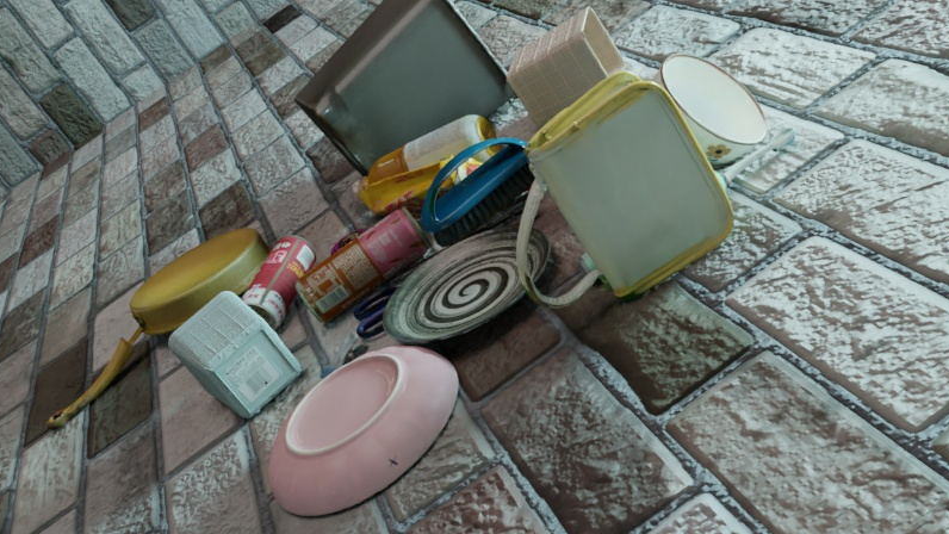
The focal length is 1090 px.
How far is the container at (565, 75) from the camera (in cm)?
129.1
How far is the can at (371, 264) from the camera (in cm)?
118.6
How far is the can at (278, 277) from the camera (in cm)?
128.0
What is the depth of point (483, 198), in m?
1.113
